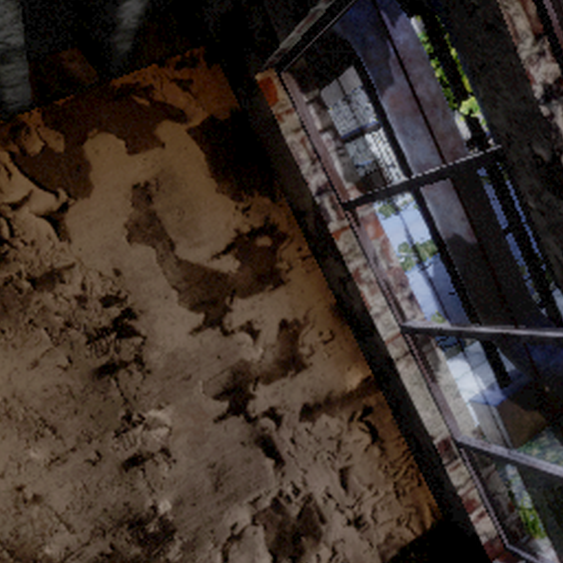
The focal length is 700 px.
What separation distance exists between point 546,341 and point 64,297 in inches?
98.8

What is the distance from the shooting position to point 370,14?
21.6 feet

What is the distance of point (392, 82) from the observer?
260 inches

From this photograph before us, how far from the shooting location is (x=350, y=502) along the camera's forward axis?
4.35 m

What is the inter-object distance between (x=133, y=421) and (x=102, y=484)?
1.22ft

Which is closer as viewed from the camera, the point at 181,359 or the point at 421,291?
the point at 181,359

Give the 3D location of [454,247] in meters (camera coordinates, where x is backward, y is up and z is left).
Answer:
(-6.88, 0.34, -1.75)

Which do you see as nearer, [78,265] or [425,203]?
[78,265]

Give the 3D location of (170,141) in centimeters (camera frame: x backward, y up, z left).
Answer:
(-411, 77, 59)

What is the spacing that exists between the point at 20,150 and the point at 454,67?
5314 mm

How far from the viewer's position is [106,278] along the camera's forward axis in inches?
157

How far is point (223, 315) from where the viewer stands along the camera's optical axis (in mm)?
4161

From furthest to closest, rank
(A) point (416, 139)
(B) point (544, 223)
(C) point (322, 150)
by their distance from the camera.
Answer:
1. (A) point (416, 139)
2. (C) point (322, 150)
3. (B) point (544, 223)

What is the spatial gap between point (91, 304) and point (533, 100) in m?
2.70

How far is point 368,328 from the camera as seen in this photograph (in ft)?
13.4

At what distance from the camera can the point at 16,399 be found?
3.85 m

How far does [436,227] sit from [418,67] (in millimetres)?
1809

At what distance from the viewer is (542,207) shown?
2.18 metres

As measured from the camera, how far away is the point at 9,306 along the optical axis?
3.86 metres

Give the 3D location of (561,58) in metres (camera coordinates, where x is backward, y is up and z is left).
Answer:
(-1.98, 0.65, -0.82)

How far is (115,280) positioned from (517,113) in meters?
2.55

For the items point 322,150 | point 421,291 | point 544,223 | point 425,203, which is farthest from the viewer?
point 421,291

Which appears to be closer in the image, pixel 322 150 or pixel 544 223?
pixel 544 223
